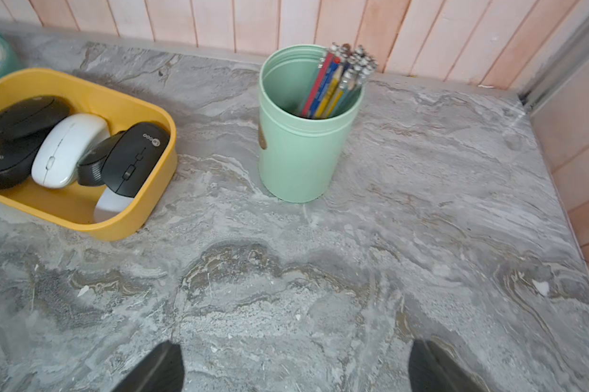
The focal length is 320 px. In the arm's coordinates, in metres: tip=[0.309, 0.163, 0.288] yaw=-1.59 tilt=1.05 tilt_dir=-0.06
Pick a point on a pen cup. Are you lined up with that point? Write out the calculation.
Pen cup: at (300, 152)
Going straight down, the gripper lands at: (280, 388)
Offset right in the image ≈ 0.010 m
Offset up in the image ≈ 0.203 m
Image right, in the arm's axes = (cos(yaw), sin(yaw)) = (cos(-1.59), sin(-1.59)) = (-0.019, -1.000)
Image up, in the arm's axes = (-sin(yaw), cos(yaw)) = (1.000, -0.019)
Move = offset right * image right + offset up * image up = 0.010 * (-0.019, -1.000) + 0.203 * (1.000, -0.019) = (0.203, -0.014) m
Goal = tip + move = (0.309, 0.163) + (0.203, -0.014) = (0.512, 0.149) m
Distance to move = sqrt(0.203^2 + (-0.014)^2) = 0.203 m
Lined up (within 0.02 m)? 0.203 >= 0.02, so no
